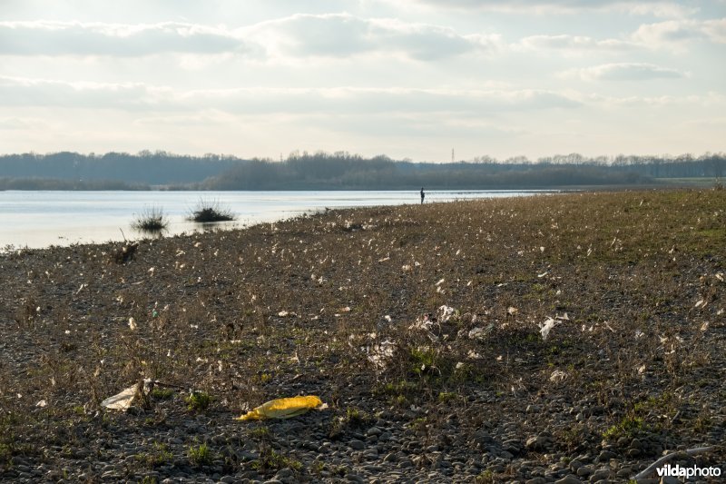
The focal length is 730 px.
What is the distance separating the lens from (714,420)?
309 inches

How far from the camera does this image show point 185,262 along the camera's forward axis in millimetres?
26141

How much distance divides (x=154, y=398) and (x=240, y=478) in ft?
8.98

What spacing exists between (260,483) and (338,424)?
5.31 ft

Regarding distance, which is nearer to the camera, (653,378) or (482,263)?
(653,378)

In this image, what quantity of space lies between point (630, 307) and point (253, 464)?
9132 mm

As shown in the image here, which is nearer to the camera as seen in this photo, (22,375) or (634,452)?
(634,452)

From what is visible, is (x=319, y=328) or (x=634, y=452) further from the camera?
(x=319, y=328)

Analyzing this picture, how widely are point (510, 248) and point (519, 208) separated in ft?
53.4

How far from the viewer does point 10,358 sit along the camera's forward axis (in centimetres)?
1236

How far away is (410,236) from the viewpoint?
3106cm

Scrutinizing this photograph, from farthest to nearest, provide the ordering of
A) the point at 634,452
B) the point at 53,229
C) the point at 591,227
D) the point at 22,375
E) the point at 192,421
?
1. the point at 53,229
2. the point at 591,227
3. the point at 22,375
4. the point at 192,421
5. the point at 634,452

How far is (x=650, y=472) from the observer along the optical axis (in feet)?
22.1

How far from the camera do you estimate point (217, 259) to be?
2706 cm

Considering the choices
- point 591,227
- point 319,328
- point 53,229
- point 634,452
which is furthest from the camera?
point 53,229

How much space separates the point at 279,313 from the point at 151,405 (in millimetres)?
6113

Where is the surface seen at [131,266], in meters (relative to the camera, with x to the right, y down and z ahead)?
(-8.37, 0.88, 26.34)

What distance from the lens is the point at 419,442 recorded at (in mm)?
7852

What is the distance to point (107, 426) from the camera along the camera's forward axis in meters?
8.35

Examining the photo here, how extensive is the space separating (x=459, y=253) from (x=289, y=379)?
13.6 m

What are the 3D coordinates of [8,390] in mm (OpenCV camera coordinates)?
(-4819, 2012, 9922)

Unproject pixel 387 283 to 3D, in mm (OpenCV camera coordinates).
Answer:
(639, 1069, 18688)

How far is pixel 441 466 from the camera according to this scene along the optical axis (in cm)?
724
